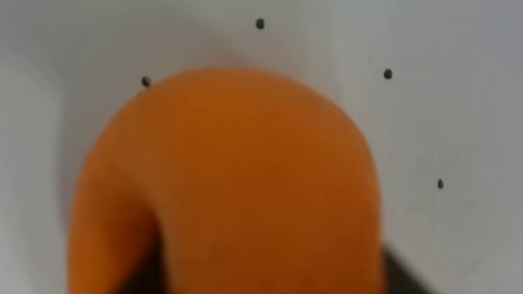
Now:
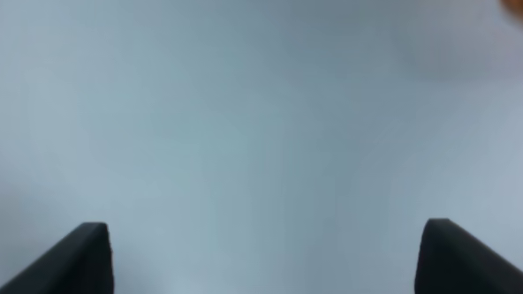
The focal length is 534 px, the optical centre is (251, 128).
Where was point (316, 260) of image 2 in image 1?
out of view
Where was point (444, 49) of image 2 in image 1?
out of view
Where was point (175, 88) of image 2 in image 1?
out of view
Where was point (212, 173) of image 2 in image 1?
out of view
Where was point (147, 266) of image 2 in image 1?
out of view
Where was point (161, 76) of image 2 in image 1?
out of view
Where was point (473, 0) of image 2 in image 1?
out of view
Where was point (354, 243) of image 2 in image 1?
out of view
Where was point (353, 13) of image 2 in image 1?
out of view
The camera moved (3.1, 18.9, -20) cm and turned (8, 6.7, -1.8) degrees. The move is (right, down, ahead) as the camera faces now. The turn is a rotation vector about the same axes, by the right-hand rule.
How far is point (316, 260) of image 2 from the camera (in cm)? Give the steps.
Match in image 1: out of view, so can't triangulate
Depth by eye: about 39.6 cm
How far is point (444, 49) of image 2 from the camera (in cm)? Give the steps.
Match in image 1: out of view, so can't triangulate
Depth by eye: about 37.8 cm
